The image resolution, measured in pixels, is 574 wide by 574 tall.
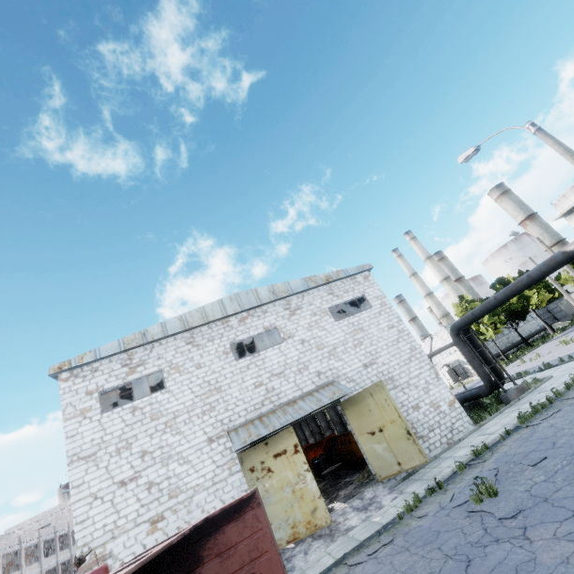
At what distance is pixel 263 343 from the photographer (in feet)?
85.8

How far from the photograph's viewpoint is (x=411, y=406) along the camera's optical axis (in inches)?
649

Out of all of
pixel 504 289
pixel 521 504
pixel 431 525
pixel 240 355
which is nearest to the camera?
pixel 521 504

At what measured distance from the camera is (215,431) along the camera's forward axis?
14.4 meters

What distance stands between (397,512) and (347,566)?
2.94m

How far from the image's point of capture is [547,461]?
881 centimetres

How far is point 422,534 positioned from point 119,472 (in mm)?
11841

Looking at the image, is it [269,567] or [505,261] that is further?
[505,261]

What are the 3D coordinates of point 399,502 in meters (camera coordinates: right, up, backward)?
(4.39, -8.46, -11.78)

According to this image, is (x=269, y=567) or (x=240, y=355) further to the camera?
(x=240, y=355)

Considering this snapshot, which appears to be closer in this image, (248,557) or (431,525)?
(248,557)

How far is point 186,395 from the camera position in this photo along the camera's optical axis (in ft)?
49.2

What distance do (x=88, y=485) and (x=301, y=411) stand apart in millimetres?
9245

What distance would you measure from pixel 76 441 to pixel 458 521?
1474 centimetres

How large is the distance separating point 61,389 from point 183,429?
5969 millimetres

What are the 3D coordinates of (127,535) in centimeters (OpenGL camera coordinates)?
(-622, -976, -1204)

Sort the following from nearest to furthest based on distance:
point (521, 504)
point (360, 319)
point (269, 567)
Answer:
point (269, 567)
point (521, 504)
point (360, 319)

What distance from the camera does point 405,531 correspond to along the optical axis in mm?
9322

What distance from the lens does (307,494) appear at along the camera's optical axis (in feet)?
41.6

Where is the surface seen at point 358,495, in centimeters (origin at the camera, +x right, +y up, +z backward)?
(331, -962, -1392)

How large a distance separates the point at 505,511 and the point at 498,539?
42.6 inches

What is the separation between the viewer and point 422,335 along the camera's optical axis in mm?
40483

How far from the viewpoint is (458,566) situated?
6.52m
